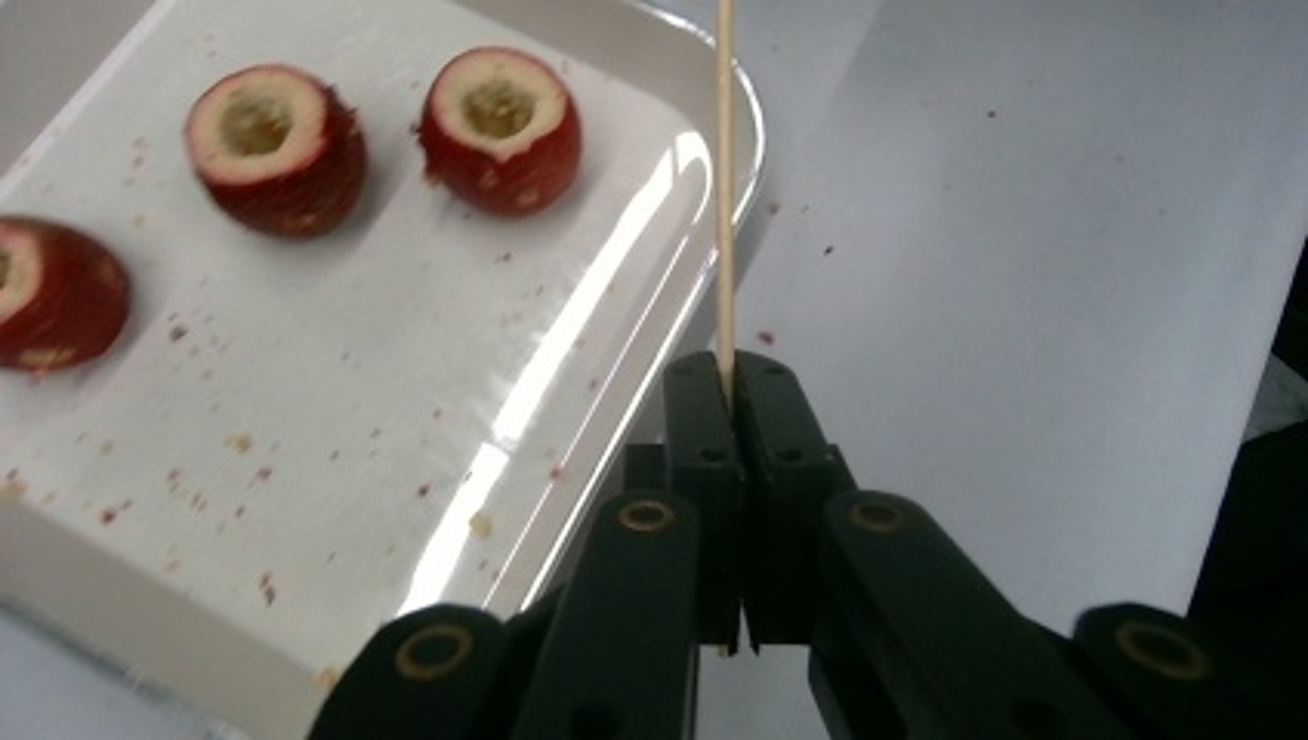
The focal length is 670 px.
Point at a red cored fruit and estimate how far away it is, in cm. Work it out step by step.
Pixel: (276, 131)
Edges: (223, 206), (334, 95)
Span in the image = sqrt((334 - 223)^2 + (206 - 95)^2) = 157 px
Actual span: about 2.9 cm
Distance from the camera = focal length * actual span / span in the image = 670 * 2.9 / 157 = 12.4 cm
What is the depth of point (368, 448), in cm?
12.9
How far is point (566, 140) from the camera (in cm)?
12.7
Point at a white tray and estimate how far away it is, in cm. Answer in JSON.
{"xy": [316, 464], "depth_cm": 12.8}
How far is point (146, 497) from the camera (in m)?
0.125
